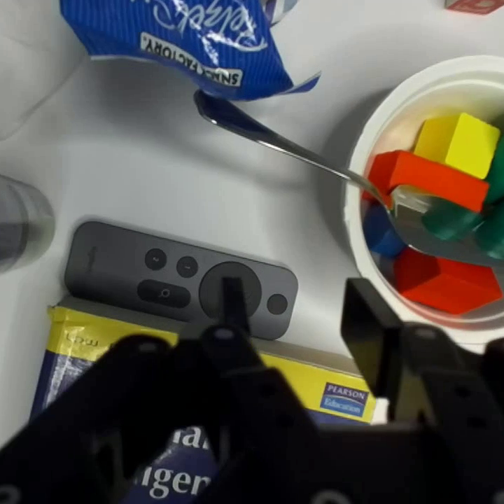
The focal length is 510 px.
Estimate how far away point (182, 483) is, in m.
0.28
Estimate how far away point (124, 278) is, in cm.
30.8
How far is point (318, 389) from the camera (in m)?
0.29
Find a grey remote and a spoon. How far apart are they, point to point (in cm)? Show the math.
Grey remote: pixel (148, 274), depth ≈ 31.0 cm
Spoon: pixel (409, 201), depth ≈ 30.3 cm
Offset across the image ≈ 16.0 cm
Depth offset = 31.0 − 30.3 = 0.7 cm
Distance = √(offset across the image² + depth offset²) = √(16.0² + 0.7²) = 16.0 cm
